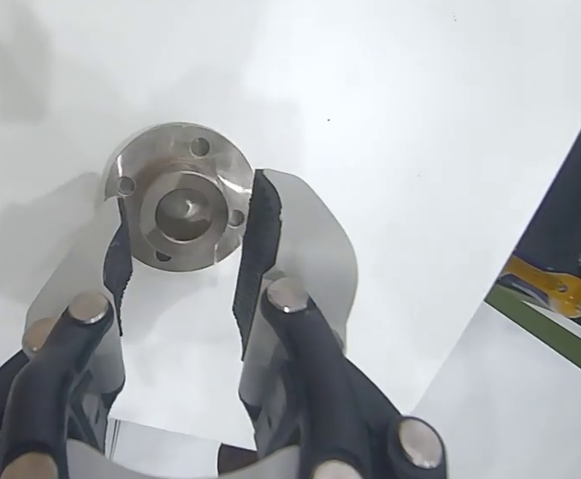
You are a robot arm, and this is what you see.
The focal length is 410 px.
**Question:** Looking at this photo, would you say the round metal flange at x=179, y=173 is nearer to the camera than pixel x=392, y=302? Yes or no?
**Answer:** Yes.

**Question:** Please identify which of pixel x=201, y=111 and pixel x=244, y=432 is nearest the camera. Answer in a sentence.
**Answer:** The nearer one is pixel x=201, y=111.

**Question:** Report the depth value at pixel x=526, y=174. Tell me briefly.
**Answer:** Looks like 192 millimetres.

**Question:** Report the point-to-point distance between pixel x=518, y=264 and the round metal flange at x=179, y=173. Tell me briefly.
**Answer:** approx 818 millimetres

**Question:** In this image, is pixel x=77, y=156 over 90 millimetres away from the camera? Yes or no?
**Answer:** Yes.

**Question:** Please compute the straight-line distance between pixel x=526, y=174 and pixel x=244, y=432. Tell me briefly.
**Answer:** Best guess: 173 millimetres.

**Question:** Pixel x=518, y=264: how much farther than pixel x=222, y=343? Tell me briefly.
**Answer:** Estimated 640 millimetres.

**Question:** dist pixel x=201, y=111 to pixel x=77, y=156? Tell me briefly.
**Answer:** Roughly 49 millimetres in a straight line.

